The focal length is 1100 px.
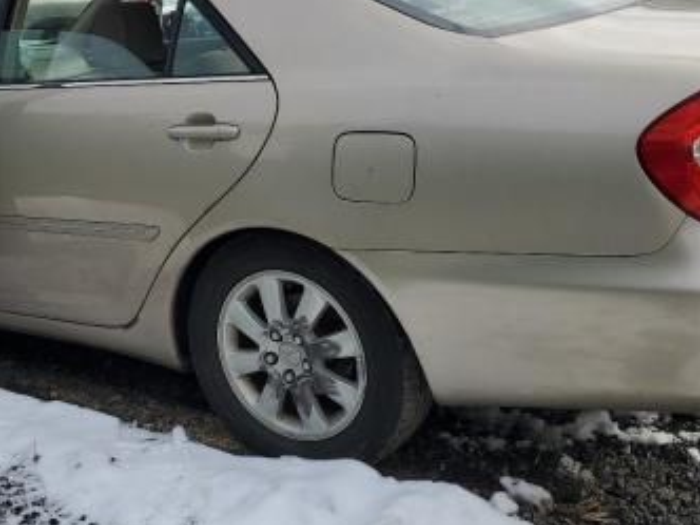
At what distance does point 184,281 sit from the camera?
323cm

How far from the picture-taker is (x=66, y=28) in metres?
3.51

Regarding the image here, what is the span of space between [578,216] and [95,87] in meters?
1.55

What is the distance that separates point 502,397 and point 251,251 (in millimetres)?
779

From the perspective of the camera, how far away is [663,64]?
2634 mm

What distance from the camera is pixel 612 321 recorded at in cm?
262

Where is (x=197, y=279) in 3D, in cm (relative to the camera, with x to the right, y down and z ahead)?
(-45, 5, 322)

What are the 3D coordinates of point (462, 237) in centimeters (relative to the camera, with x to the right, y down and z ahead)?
(27, -6, 272)

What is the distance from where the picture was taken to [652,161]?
2.53 m

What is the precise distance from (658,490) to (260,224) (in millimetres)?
1289

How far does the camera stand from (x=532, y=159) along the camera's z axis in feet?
8.61

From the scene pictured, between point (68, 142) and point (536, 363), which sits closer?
point (536, 363)

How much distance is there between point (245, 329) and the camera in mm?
3141

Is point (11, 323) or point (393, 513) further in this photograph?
point (11, 323)

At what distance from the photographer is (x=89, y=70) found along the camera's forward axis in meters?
3.38

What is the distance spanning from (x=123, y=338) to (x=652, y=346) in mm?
1614

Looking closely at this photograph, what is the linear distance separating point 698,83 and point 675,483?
116 centimetres

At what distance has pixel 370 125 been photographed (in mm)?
2790

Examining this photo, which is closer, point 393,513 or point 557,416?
point 393,513

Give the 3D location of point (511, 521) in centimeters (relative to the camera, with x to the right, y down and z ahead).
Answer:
(41, 66, 290)

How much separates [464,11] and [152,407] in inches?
64.6
